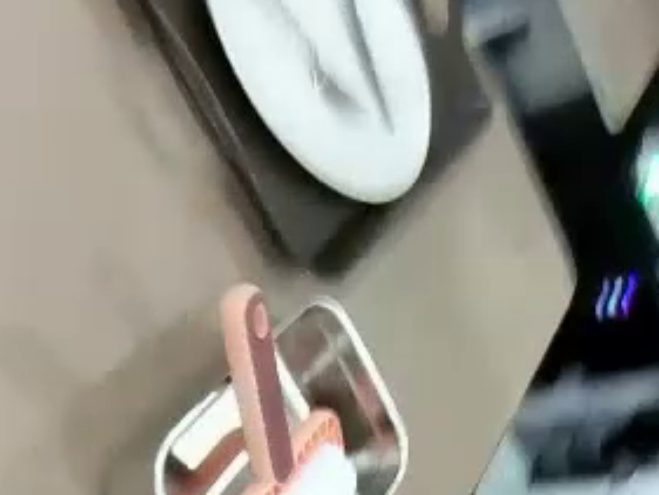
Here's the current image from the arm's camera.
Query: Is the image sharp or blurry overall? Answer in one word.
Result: Blurry
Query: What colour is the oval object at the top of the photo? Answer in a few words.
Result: Mostly white
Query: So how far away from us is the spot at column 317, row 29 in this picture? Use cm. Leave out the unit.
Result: 64.5
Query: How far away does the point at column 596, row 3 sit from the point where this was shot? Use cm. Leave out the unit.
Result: 184.1
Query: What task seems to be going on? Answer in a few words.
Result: Possibly picking up or placing a brush
